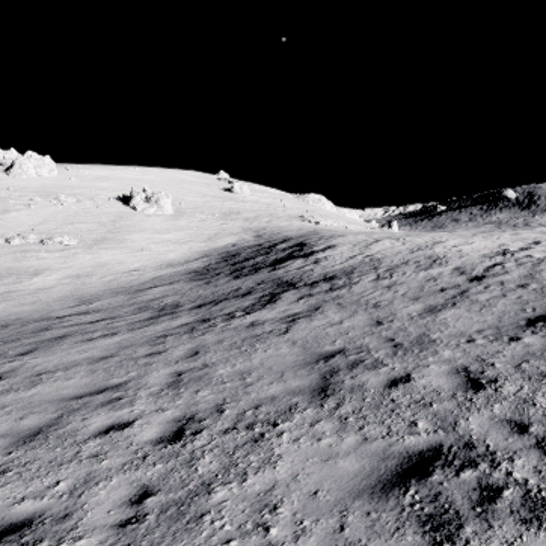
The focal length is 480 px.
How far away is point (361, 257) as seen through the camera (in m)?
23.0

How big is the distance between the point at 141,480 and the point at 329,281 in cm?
1299

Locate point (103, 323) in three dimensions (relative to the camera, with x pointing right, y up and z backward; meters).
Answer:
(-5.46, -1.57, -15.70)

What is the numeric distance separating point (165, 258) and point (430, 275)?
88.9 feet

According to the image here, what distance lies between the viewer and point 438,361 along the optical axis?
8.00 metres

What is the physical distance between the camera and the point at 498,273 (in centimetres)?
1465

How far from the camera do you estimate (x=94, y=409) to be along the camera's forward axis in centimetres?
780

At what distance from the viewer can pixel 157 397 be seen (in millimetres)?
8090

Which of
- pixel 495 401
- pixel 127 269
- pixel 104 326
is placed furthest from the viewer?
pixel 127 269

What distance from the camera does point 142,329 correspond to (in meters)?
14.0

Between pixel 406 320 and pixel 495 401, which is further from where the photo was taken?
pixel 406 320

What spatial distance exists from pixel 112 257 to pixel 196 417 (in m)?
34.1

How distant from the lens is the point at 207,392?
26.3 ft

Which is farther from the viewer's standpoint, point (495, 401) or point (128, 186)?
point (128, 186)

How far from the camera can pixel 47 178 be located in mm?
67290

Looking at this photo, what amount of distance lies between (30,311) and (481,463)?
20.1 metres

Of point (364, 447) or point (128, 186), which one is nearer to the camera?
point (364, 447)

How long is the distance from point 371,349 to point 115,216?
49.6 meters

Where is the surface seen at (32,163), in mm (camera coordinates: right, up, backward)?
(-33894, 15545, -66654)

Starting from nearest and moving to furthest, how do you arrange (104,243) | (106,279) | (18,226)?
1. (106,279)
2. (104,243)
3. (18,226)

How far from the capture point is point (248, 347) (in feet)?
34.3

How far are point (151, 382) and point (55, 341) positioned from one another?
19.9 feet

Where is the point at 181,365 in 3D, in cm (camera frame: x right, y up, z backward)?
(-182, -181, -981)
